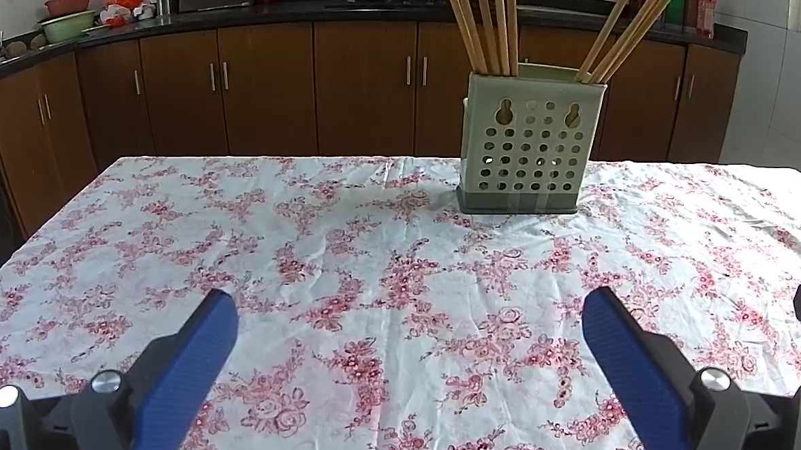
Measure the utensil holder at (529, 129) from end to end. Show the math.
Real size ≈ 15.7 cm
Edges: (525, 213), (537, 65)
Size in pixels = √((537 - 525)² + (213 - 65)²) = 148 px
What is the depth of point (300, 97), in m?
1.547
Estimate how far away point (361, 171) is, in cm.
50.8
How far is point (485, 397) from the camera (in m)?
0.228
